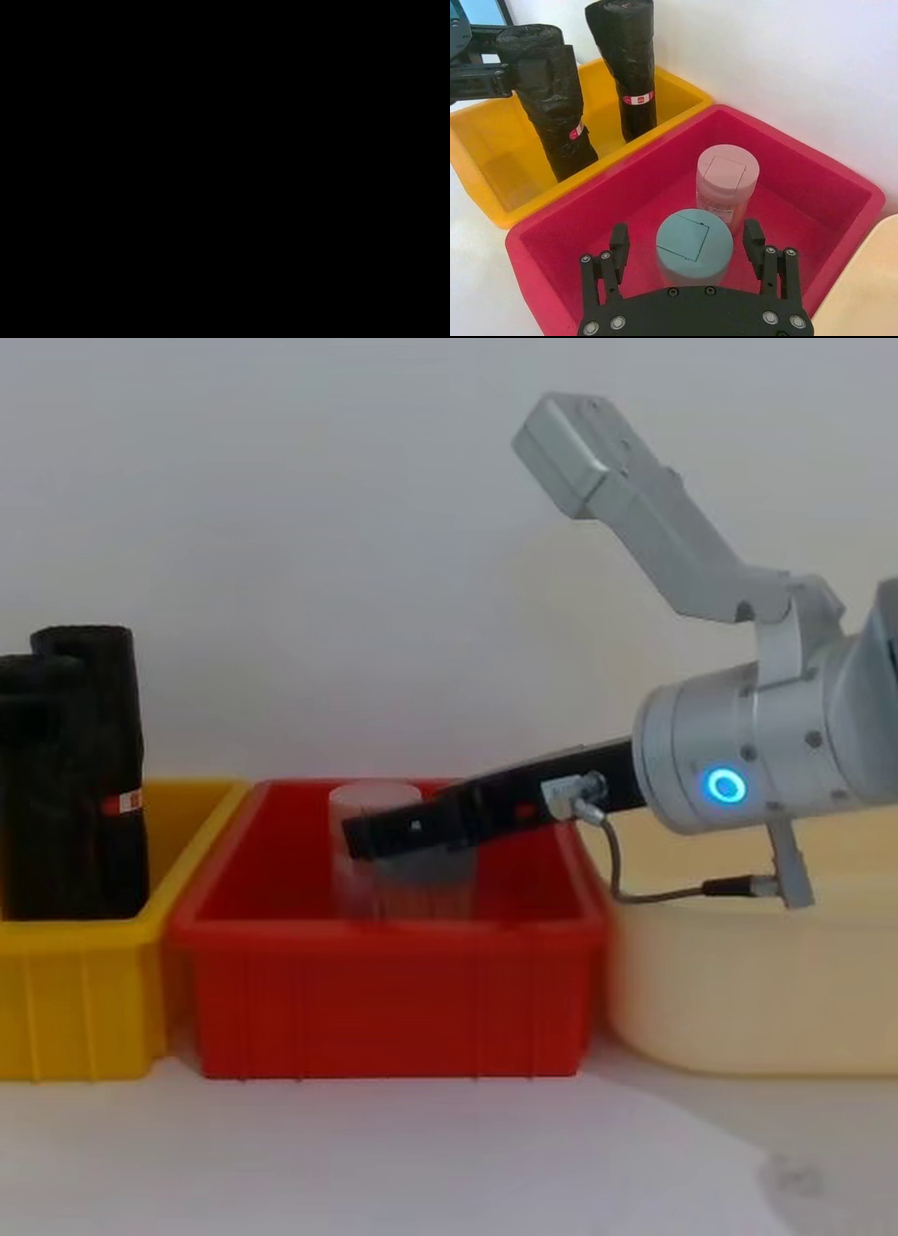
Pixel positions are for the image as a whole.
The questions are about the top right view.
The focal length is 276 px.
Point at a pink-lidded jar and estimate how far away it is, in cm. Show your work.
Pixel: (726, 175)
Endpoints: (696, 172), (751, 195)
Size in pixels = √((751 − 696)² + (195 − 172)²) = 60 px
True size ≈ 4.7 cm
Distance = focal length × true size ÷ size in pixels = 276 × 4.7 ÷ 60 = 21.6 cm
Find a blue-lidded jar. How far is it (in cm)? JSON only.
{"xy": [694, 264], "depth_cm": 16.4}
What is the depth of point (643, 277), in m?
0.238
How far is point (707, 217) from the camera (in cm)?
18.4
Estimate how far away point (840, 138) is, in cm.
23.5
